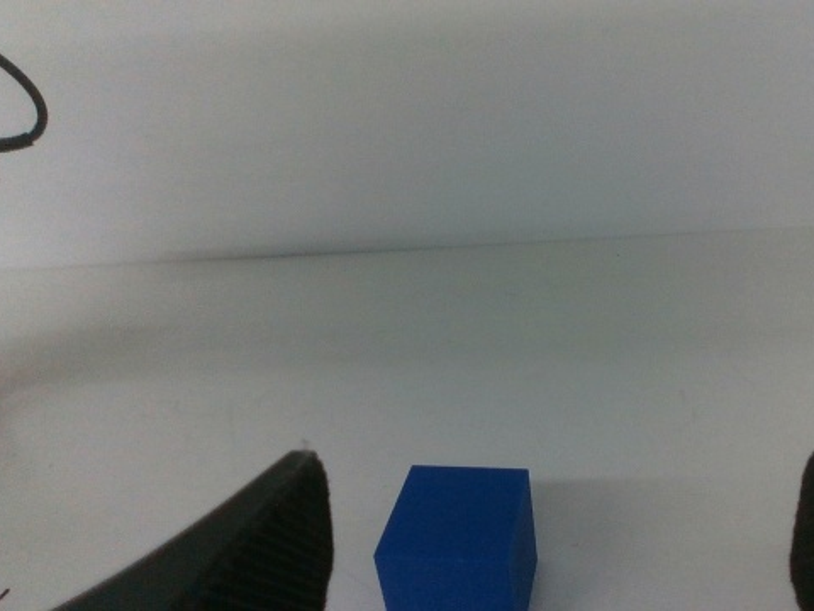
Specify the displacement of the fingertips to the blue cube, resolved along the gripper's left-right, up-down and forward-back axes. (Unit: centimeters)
2.9 to the left; 10.4 down; 13.6 forward
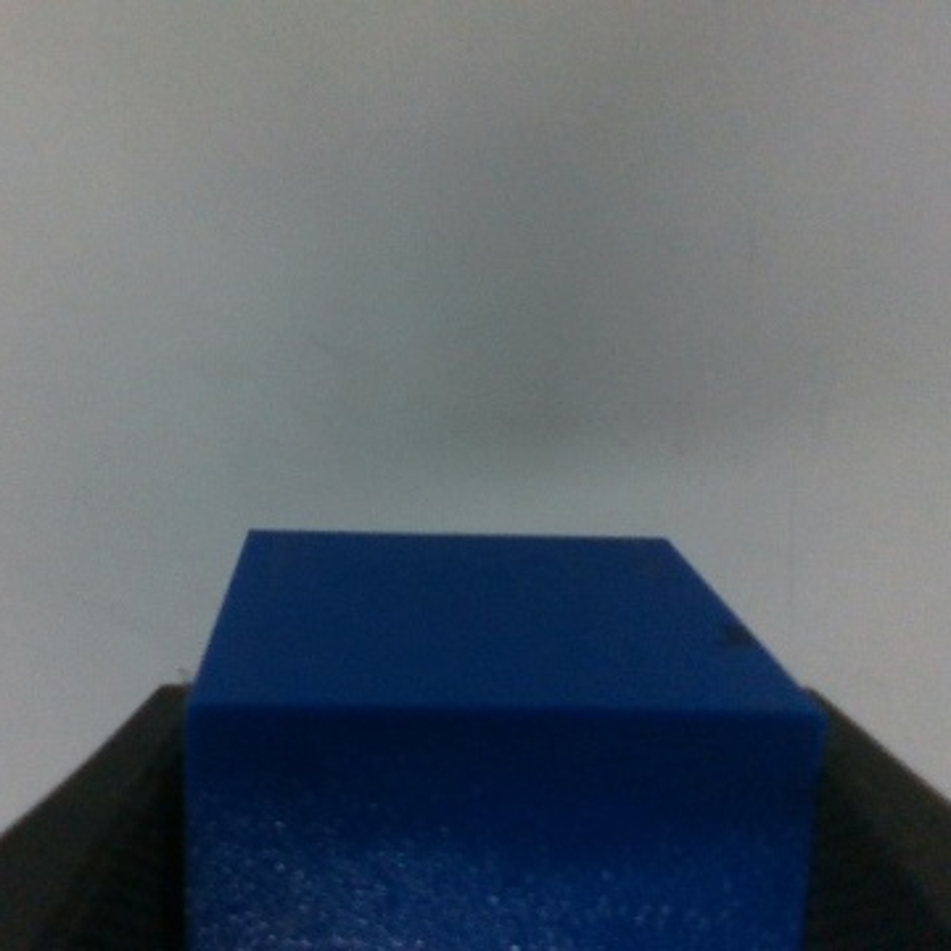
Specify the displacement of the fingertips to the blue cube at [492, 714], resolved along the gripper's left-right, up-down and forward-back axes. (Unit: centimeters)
0.2 to the right; 1.3 up; 0.5 back
